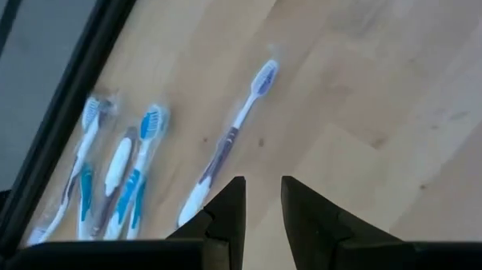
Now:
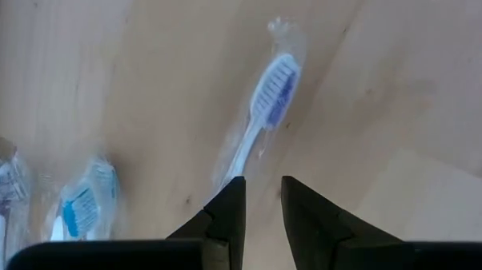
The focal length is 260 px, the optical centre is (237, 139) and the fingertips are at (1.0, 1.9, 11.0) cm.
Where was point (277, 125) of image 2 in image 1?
[263, 94]
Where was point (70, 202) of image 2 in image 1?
[148, 117]
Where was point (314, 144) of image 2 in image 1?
[283, 111]
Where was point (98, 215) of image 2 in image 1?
[155, 135]
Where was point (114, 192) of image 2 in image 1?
[163, 127]
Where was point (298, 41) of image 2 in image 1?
[280, 53]
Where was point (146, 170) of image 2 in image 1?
[185, 116]
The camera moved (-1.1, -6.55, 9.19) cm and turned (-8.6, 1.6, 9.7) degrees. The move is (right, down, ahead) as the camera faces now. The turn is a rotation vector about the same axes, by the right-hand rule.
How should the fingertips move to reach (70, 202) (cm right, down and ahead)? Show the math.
In image 1: (148, 117)
Lens distortion: small
Without the rotation = (148, 117) rotated by (8.6, -1.6, -9.7) degrees = (132, 93)
Parallax in y = 93 − 202 = -109 px
Pixels from centre = 93 − 139 = -46 px
Depth = (focal length × move down − pixels from centre × move ahead) ÷ parallax = (260 × (-6.55) − (-46) × 9.19) ÷ (-109) = (-1703 − (-422.74)) ÷ (-109) = -1280.26 ÷ (-109) = 11.7 cm
Right of the camera = (x − centre x) × depth ÷ focal length = (70 − 237) × 11.7 ÷ 260 = -7.5 cm
Down from the camera = (y − centre y) × depth ÷ focal length = (202 − 139) × 11.7 ÷ 260 = 2.8 cm
From the fingertips = (right, down, depth) − fingertips = (-7.5, 2.8, 11.7) − (1.0, 1.9, 11.0) = (-8.5, 0.9, 0.7) cm
Between the fingers? no
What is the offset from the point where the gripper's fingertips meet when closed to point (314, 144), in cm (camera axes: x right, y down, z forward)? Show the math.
In image 1: (283, 111)
Lens distortion: small
Without the rotation = (283, 111) rotated by (8.6, -1.6, -9.7) degrees = (268, 64)
Parallax in y = 64 − 144 = -80 px
Pixels from centre = 64 − 139 = -75 px
Depth = (focal length × move down − pixels from centre × move ahead) ÷ parallax = (260 × (-6.55) − (-75) × 9.19) ÷ (-80) = (-1703 − (-689.25)) ÷ (-80) = -1013.75 ÷ (-80) = 12.7 cm
Right of the camera = (x − centre x) × depth ÷ focal length = (314 − 237) × 12.7 ÷ 260 = 3.8 cm
Down from the camera = (y − centre y) × depth ÷ focal length = (144 − 139) × 12.7 ÷ 260 = 0.2 cm
From the fingertips = (right, down, depth) − fingertips = (3.8, 0.2, 12.7) − (1.0, 1.9, 11.0) = (2.8, -1.7, 1.7) cm
Between the fingers? no
